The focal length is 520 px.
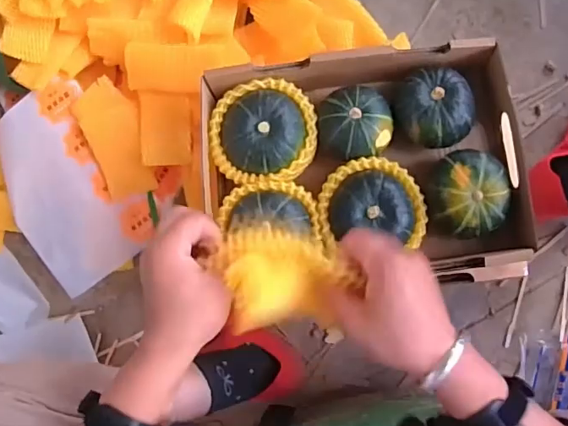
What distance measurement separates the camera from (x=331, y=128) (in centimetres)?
49.6

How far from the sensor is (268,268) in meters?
0.358

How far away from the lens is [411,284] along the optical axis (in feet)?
1.088

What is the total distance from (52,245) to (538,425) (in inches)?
25.66

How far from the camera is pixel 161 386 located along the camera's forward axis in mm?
345

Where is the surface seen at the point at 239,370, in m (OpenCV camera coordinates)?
(-0.051, 0.180, 0.574)

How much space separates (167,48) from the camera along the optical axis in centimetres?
57.7

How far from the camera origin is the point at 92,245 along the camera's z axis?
2.290 feet

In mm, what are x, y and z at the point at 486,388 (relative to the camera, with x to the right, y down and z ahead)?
(133, 120, 315)

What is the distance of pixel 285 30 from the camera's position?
0.593 metres

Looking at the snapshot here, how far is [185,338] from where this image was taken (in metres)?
0.346

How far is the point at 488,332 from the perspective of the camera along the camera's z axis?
2.133 ft

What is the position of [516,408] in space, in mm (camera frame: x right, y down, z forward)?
(156, 136, 312)
